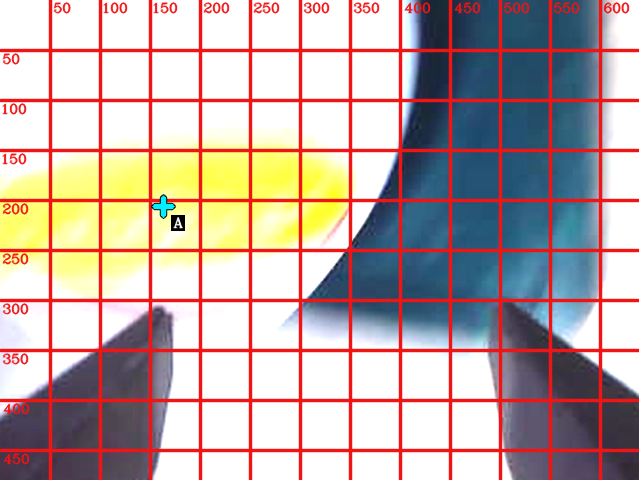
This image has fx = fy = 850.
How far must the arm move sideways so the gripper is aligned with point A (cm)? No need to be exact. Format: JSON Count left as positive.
{"left_cm": 5}
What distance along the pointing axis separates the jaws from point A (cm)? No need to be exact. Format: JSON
{"estimate_cm": 12}
